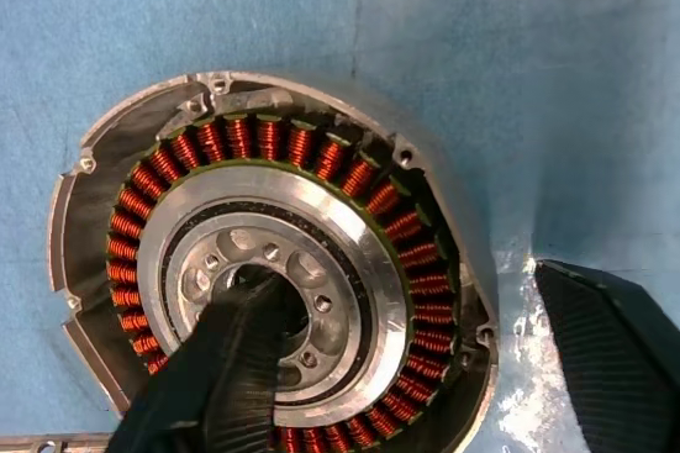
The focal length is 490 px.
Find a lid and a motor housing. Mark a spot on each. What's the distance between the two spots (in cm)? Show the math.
Lid: at (40, 449), depth: about 10.7 cm
Motor housing: at (336, 248), depth: about 9.3 cm
Gap across the image: about 8.2 cm
Depth gap = 10.7 - 9.3 = 1.4 cm
Distance = sqrt(gap across the image^2 + depth gap^2) = sqrt(8.2^2 + 1.4^2) = 8.3 cm
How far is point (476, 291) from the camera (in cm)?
9.1
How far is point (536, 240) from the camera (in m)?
0.11
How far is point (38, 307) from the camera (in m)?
0.18
